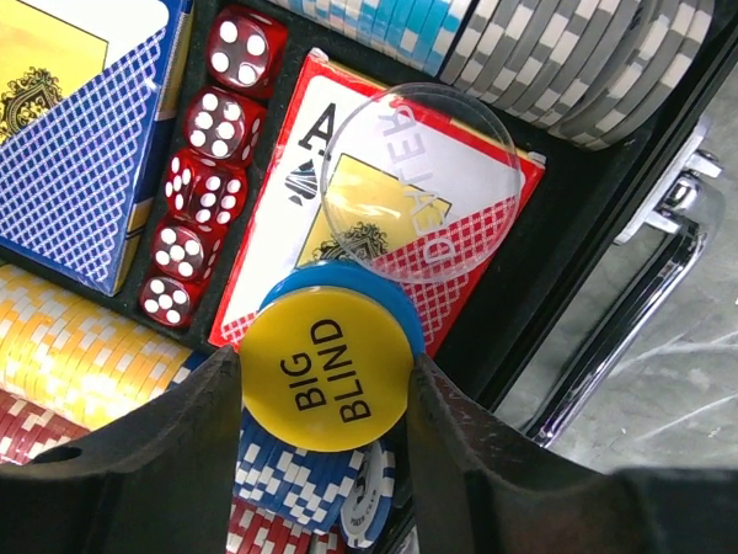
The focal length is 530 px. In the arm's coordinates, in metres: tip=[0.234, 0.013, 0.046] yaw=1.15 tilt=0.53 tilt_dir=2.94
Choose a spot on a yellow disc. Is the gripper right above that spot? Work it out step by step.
Yellow disc: pixel (326, 353)
Spot straight below the gripper: (331, 361)
Error right in the image ≈ 0.001 m
Error up in the image ≈ 0.009 m
Image right, in the arm's axes = (cos(yaw), sin(yaw)) = (cos(1.15), sin(1.15)) = (0.408, 0.913)
Image up, in the arm's axes = (-sin(yaw), cos(yaw)) = (-0.913, 0.408)
Move = error right × image right + error up × image up = 0.001 × (0.408, 0.913) + 0.009 × (-0.913, 0.408) = (-0.008, 0.005) m
New position = tip + move = (0.234, 0.013) + (-0.008, 0.005) = (0.226, 0.018) m
Length of the move = √((-0.008)² + 0.005²) = 0.009 m
Lined up (within 0.02 m)? 0.009 < 0.02, so yes
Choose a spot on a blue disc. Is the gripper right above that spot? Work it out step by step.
Blue disc: pixel (330, 273)
Spot straight below the gripper: (331, 361)
Error right in the image ≈ -0.001 m
Error up in the image ≈ 0.026 m
Image right, in the arm's axes = (cos(yaw), sin(yaw)) = (cos(1.15), sin(1.15)) = (0.408, 0.913)
Image up, in the arm's axes = (-sin(yaw), cos(yaw)) = (-0.913, 0.408)
Move = error right × image right + error up × image up = -0.001 × (0.408, 0.913) + 0.026 × (-0.913, 0.408) = (-0.024, 0.010) m
New position = tip + move = (0.234, 0.013) + (-0.024, 0.010) = (0.210, 0.023) m
Length of the move = √((-0.024)² + 0.010²) = 0.026 m
Lined up (within 0.02 m)? 0.026 ≥ 0.02, so no
